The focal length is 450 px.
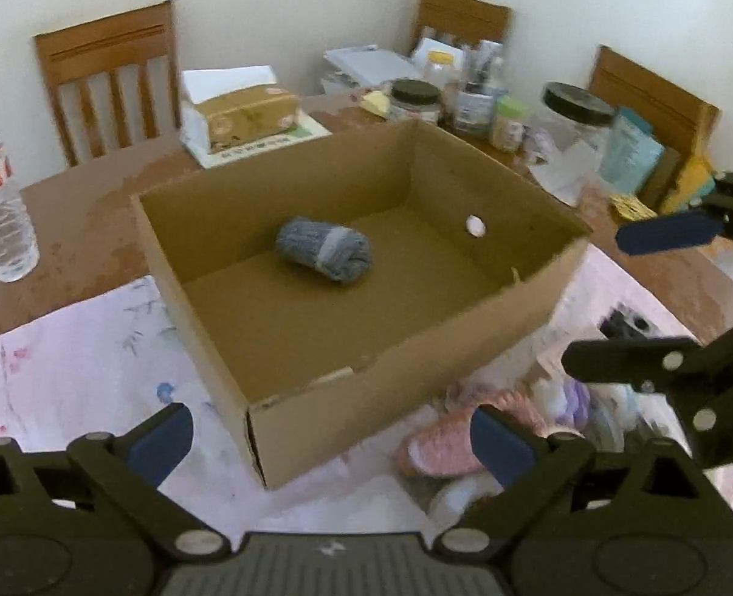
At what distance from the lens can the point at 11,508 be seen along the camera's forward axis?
5.3 cm

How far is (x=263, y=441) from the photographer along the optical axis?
0.719 ft

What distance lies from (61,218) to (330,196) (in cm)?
33.1

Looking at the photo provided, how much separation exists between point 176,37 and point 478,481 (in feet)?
4.129

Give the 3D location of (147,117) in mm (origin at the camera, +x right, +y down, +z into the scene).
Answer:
(-602, -512, 1101)

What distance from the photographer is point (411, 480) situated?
0.945 feet

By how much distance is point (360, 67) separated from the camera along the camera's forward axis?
122.6 centimetres

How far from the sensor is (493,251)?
44.3cm

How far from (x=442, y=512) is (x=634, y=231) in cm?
19.4

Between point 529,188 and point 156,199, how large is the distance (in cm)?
31.1

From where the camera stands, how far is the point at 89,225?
0.445m

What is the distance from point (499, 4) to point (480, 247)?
126.9cm

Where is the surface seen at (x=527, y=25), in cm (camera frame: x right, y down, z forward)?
(53.6, -86.9, 121.3)

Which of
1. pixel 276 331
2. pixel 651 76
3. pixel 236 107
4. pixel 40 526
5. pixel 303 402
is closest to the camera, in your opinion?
pixel 40 526

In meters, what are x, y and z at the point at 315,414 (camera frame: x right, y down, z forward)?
(-0.025, 0.059, 0.226)

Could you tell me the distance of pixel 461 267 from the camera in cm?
44.9

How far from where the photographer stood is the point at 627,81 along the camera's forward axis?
98.8 cm

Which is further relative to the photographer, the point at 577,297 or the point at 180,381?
the point at 577,297

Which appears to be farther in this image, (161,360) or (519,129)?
(519,129)

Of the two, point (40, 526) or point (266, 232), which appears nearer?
point (40, 526)

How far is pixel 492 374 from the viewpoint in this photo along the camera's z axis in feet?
1.141

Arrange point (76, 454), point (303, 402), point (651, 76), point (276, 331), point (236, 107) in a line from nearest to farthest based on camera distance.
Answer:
point (76, 454) → point (303, 402) → point (276, 331) → point (236, 107) → point (651, 76)

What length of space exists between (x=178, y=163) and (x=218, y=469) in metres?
0.428
